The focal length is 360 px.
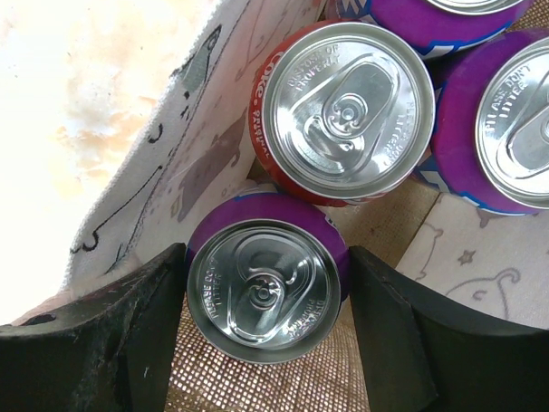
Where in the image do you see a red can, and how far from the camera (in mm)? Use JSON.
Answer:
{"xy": [349, 112], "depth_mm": 110}

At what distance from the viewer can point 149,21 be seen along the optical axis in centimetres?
21.3

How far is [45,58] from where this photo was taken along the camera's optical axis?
21.9 cm

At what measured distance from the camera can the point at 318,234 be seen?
123mm

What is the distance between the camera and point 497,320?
2.97 inches

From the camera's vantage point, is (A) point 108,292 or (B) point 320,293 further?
(B) point 320,293

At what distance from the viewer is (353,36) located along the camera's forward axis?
0.106 metres

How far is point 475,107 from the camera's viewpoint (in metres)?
0.110

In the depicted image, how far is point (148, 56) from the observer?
21.7 cm

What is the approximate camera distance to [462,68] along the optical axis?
0.386 ft

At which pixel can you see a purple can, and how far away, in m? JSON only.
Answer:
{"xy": [262, 288], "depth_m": 0.120}

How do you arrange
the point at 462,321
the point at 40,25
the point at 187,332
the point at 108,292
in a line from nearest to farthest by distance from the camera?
the point at 462,321, the point at 108,292, the point at 187,332, the point at 40,25

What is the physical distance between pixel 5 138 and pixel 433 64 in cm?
25.4

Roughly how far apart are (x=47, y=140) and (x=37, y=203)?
0.141 ft

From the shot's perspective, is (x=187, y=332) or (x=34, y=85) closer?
(x=187, y=332)

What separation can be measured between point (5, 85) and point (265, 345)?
230 mm

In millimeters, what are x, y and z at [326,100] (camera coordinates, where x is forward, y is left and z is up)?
(110, -16, 33)

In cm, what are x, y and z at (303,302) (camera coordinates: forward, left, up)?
(12.3, -1.0, -3.4)
